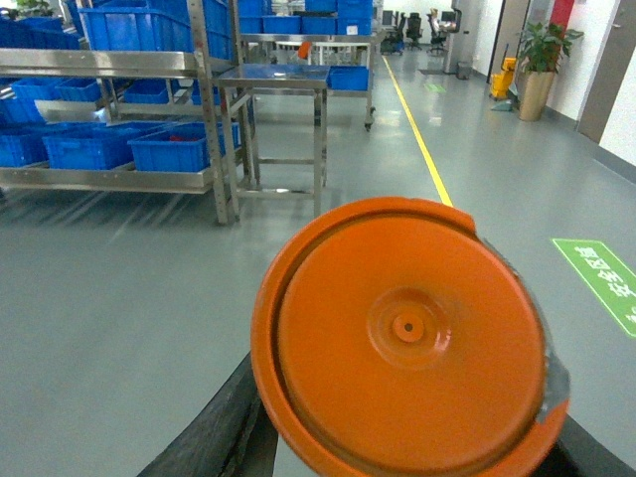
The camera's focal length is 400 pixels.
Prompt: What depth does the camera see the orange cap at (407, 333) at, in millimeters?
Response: 66 millimeters

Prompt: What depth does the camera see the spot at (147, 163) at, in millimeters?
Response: 1991 millimeters

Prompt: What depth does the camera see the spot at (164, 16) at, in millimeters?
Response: 1686 millimeters

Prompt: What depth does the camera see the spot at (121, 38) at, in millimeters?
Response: 1678 millimeters

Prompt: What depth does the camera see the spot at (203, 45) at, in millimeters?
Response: 1780 millimeters

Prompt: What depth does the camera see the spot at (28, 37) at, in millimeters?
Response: 2080 millimeters

